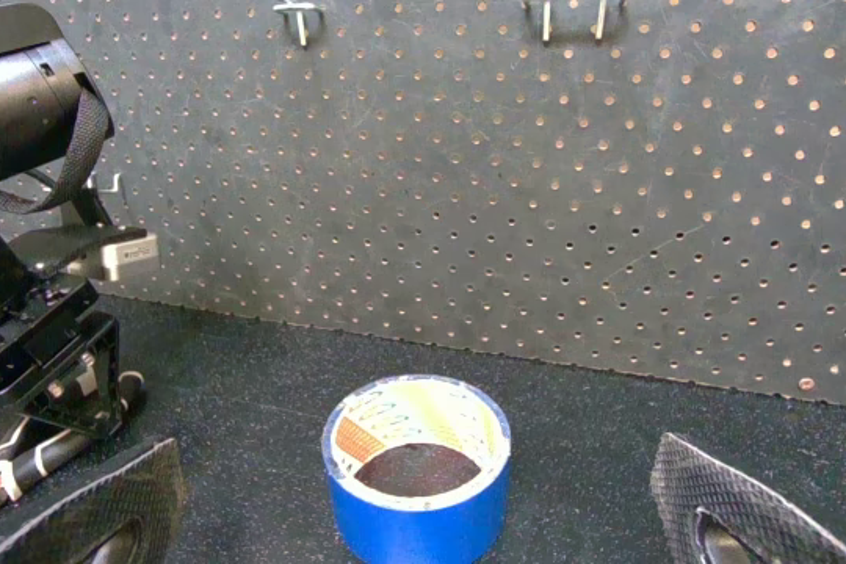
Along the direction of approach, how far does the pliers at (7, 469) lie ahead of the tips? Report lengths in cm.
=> 12.6 cm.
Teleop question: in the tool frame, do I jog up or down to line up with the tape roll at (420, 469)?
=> Down.
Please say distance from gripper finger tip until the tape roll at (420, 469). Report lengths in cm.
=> 21.4 cm.
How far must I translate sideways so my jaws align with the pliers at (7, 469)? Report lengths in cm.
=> 23.4 cm to the left.
